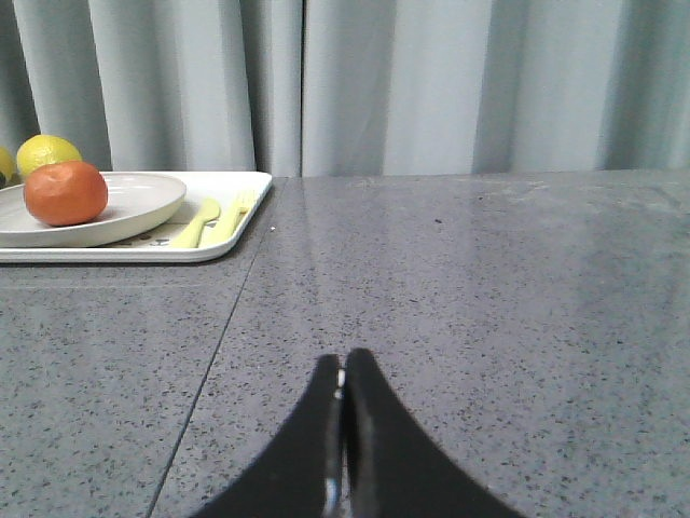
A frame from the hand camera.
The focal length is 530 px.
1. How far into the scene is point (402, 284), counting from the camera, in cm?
I'd estimate 39.8 cm.
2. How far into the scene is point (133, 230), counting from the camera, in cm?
I'd estimate 46.8 cm.
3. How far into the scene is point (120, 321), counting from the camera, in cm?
I'd estimate 35.2 cm.
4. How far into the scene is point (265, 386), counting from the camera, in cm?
I'd estimate 28.3 cm.
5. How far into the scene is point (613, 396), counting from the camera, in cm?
I'd estimate 27.2 cm.
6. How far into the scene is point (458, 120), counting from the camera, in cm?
I'd estimate 69.1 cm.
